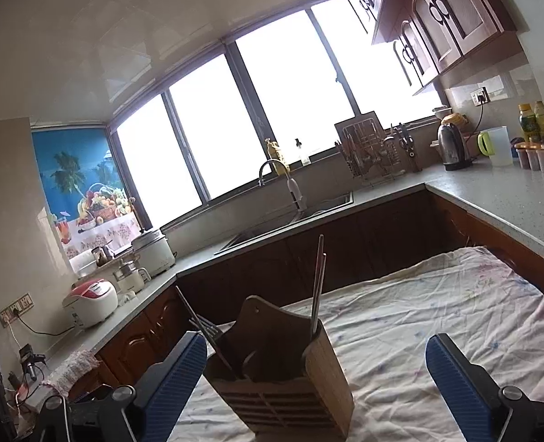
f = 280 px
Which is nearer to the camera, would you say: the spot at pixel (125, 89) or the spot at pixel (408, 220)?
The spot at pixel (408, 220)
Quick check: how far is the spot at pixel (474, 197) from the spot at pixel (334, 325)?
Approximately 0.58 meters
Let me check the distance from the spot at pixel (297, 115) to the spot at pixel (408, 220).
Approximately 1.16 meters
